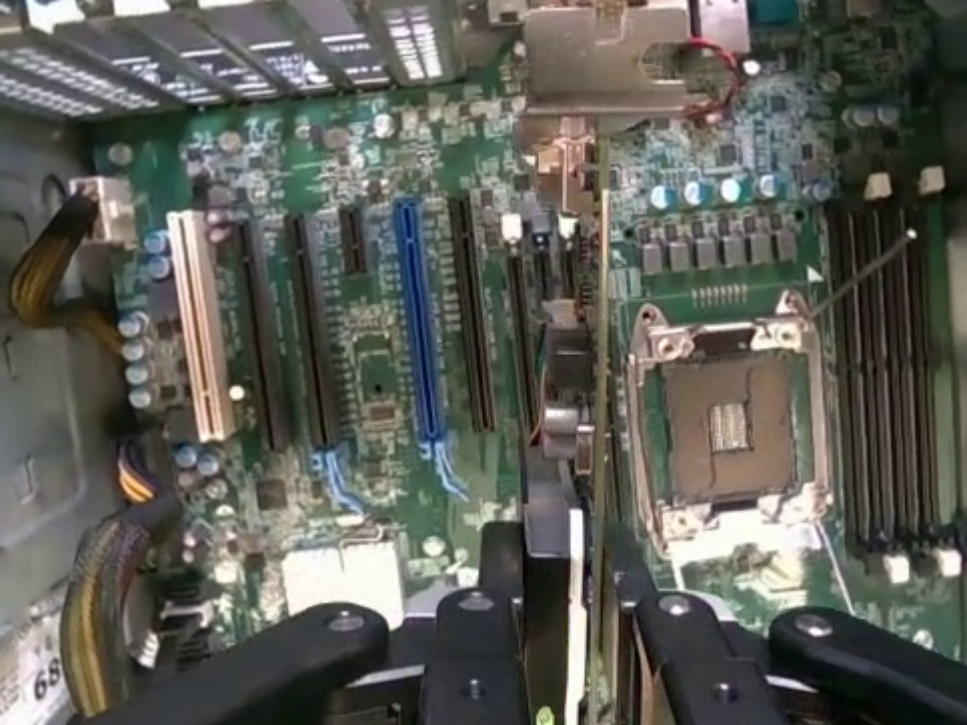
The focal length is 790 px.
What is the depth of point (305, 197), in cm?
29.9
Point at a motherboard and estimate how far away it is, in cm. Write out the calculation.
Pixel: (349, 273)
Endpoints: (127, 360), (945, 317)
Span in pixels = √((945 − 127)² + (360 − 317)²) = 819 px
True span ≈ 31.7 cm
Distance from the camera = focal length × true span / span in pixels = 790 × 31.7 / 819 = 30.6 cm
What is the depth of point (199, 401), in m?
0.292
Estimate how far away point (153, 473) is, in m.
0.288
